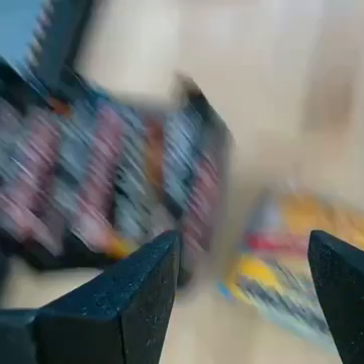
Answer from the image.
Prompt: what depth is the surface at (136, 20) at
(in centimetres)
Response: 36.8

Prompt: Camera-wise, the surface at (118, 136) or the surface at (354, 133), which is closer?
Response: surface at (118, 136)

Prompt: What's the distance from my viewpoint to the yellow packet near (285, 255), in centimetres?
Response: 26.2

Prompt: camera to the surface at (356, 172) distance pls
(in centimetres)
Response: 29.3

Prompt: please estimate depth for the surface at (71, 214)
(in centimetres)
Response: 23.4

